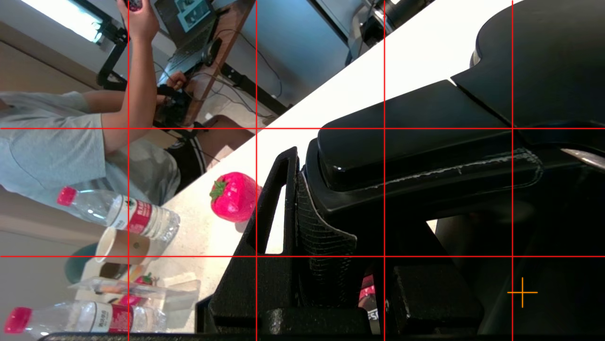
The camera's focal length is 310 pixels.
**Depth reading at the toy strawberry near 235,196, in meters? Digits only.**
0.436

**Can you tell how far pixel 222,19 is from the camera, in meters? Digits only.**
1.142

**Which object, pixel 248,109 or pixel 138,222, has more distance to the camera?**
pixel 248,109

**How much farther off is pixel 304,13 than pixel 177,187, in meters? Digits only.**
0.349

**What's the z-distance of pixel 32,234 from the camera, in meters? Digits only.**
1.767

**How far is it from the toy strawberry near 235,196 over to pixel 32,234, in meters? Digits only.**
2.011

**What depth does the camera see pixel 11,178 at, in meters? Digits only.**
0.750

